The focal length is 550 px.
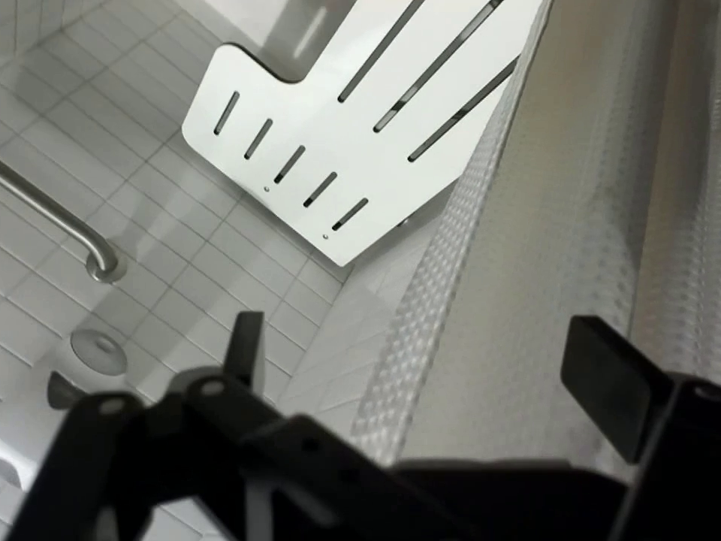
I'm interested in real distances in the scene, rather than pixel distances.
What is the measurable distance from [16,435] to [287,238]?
0.758 m

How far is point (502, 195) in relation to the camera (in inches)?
12.22

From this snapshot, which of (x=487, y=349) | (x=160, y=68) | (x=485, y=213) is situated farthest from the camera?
(x=160, y=68)

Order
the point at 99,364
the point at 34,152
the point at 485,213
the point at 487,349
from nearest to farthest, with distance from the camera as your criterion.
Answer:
1. the point at 487,349
2. the point at 485,213
3. the point at 99,364
4. the point at 34,152

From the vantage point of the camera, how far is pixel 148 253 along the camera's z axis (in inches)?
43.02

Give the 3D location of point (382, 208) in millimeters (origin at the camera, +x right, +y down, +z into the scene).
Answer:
(48, -140, 1254)

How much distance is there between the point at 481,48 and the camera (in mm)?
937

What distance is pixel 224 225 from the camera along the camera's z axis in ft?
4.134

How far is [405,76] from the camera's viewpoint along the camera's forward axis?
1.029m

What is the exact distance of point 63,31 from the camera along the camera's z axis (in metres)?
1.346

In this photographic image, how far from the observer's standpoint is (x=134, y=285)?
1.035m

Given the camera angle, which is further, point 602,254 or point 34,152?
point 34,152

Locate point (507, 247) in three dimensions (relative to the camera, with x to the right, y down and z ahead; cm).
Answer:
(7.7, -1.2, 29.7)

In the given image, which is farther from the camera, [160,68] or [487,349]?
[160,68]

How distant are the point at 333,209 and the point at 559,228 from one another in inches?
41.20

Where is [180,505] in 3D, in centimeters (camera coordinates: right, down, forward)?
(-32.8, 42.8, 98.0)

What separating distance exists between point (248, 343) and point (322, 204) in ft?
3.984

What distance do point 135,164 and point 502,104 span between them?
103.7 cm

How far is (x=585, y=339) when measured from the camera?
0.154 meters

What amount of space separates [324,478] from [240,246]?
121.2 cm

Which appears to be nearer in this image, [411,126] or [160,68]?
[411,126]

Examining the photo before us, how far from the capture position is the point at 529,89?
1.179 feet

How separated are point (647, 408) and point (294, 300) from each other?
1171mm
